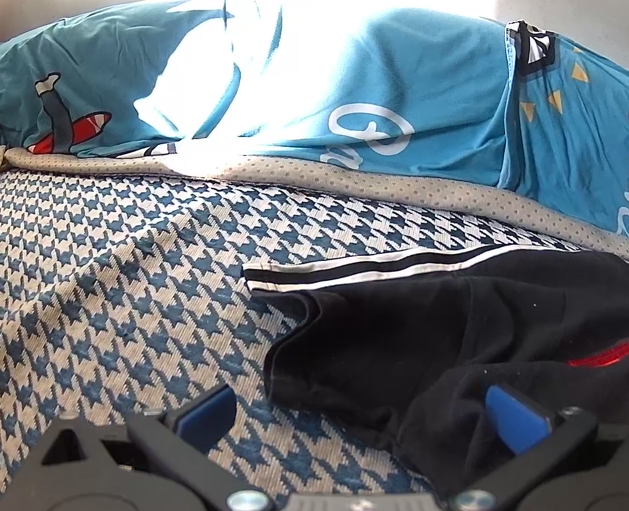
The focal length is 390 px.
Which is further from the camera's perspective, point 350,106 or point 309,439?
point 350,106

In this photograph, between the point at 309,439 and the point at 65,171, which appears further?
the point at 65,171

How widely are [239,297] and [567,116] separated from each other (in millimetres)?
321

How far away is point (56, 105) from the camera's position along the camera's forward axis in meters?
0.375

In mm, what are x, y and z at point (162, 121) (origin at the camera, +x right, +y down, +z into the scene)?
(-161, -143, 367)

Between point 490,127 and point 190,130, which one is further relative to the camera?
point 190,130

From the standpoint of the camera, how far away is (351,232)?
286mm

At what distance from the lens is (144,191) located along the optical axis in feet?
1.065

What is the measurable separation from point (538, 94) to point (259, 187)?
0.864 ft

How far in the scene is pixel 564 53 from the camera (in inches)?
10.71

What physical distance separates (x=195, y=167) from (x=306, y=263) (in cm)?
15.6

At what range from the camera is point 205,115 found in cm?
35.6

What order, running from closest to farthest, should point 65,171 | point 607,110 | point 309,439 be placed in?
point 309,439, point 607,110, point 65,171

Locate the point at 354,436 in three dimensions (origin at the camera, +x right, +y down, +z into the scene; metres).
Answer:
(0.018, 0.088, 0.172)

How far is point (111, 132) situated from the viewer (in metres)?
0.379

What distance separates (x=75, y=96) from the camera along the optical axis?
0.369 metres

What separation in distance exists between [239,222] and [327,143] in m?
0.111

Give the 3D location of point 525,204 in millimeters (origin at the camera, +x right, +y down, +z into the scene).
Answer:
(183, -49, 302)

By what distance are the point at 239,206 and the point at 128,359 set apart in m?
0.150

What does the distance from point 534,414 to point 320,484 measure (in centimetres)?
10.9

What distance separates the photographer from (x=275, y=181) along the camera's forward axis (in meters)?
0.329

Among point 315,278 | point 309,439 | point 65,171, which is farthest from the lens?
point 65,171

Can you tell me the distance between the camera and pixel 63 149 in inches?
15.26
